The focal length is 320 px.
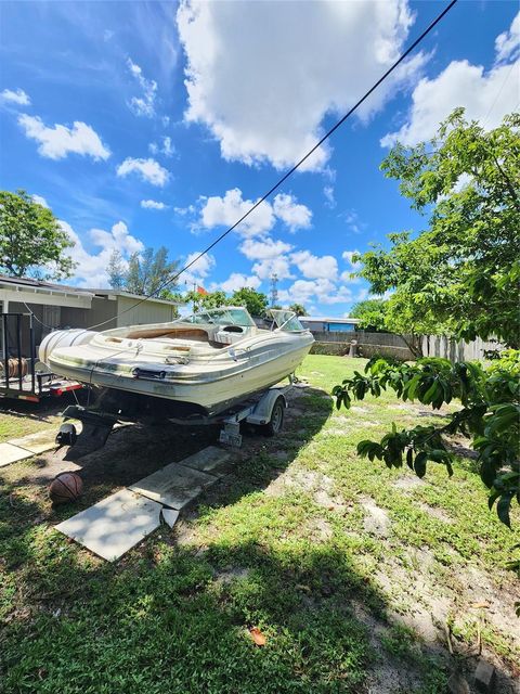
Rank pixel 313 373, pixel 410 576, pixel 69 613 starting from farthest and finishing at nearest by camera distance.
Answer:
pixel 313 373 → pixel 410 576 → pixel 69 613

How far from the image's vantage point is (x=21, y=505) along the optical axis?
9.59 feet

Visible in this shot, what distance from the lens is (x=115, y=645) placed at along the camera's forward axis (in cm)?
170

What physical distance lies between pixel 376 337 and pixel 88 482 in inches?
735

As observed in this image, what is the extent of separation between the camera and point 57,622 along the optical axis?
1.84m

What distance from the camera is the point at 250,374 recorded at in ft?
13.5

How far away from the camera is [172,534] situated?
2.66 meters

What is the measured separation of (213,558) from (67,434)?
2547 millimetres

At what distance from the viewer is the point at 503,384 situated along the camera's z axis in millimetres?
1094

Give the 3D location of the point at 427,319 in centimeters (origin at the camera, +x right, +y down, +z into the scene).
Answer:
(263, -43, 506)

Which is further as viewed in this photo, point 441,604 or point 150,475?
point 150,475

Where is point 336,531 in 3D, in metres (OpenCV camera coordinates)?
(0.66, 1.59, 2.77)

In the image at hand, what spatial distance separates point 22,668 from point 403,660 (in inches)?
76.4

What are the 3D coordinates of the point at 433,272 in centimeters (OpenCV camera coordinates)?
(252, -107, 467)

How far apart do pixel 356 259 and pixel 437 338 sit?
736 centimetres

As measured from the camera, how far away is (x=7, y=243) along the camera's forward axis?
19938mm

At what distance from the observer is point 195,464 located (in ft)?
12.7

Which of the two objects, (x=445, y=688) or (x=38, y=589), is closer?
(x=445, y=688)

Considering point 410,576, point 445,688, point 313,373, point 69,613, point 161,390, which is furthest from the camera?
point 313,373

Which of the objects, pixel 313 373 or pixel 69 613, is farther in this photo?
pixel 313 373

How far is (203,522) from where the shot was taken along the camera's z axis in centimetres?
282

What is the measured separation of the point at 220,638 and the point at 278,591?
481mm

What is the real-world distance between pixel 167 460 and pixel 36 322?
10.0 m
